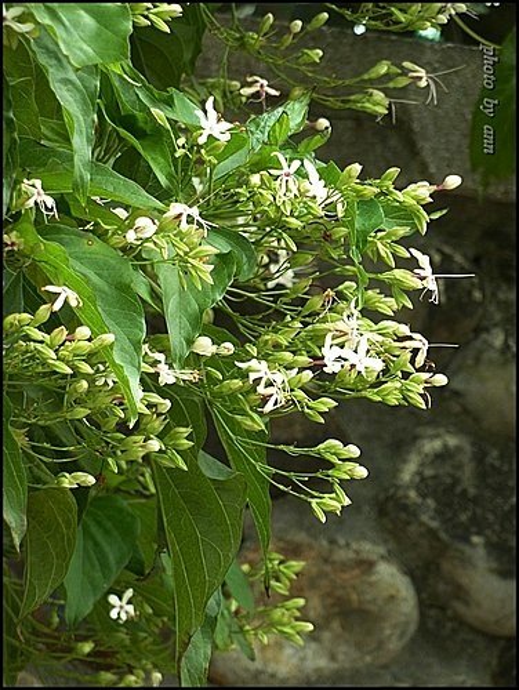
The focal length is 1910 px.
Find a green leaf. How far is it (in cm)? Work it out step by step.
Location: (198, 537)
Edges: (178, 657), (192, 454)
Apparent span = sqrt((192 - 178)**2 + (657 - 454)**2) = 203 px
Actual span ~ 14.0 cm
Distance from the camera = focal length * actual span / apparent span = 1910 * 14.0 / 203 = 131.7 cm
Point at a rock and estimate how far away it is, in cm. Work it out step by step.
Location: (340, 618)
Edges: (227, 685), (400, 572)
Apparent span = sqrt((400 - 227)**2 + (685 - 572)**2) = 207 px
Actual span ~ 21.6 cm
Distance from the camera = focal length * actual span / apparent span = 1910 * 21.6 / 207 = 199.3 cm
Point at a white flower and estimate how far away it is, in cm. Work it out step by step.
Location: (268, 382)
Edges: (250, 360), (285, 400)
Apparent span = sqrt((285 - 250)**2 + (400 - 360)**2) = 53 px
Actual span ~ 3.4 cm
Distance from the camera = focal length * actual span / apparent span = 1910 * 3.4 / 53 = 122.5 cm
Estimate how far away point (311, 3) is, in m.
1.791
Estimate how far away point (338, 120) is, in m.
1.893
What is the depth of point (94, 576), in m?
1.479
